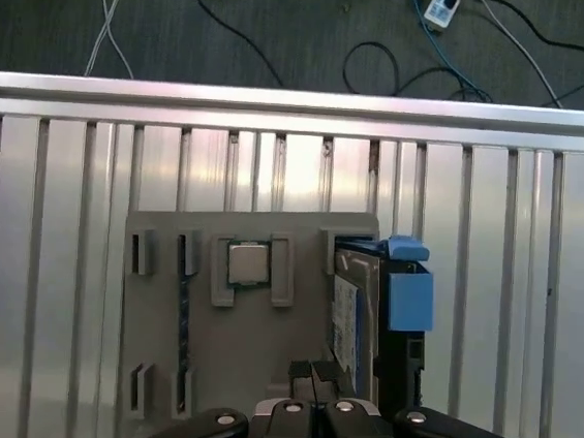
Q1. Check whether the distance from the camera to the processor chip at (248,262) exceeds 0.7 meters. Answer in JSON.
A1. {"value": false}

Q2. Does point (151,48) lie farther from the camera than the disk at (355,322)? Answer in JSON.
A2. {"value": true}

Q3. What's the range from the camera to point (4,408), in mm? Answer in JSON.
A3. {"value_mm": 331}

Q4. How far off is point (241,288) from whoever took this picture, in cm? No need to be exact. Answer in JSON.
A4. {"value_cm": 33}

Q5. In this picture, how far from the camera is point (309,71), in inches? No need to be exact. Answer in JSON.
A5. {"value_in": 47}

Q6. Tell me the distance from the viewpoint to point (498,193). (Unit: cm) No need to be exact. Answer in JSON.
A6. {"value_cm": 35}

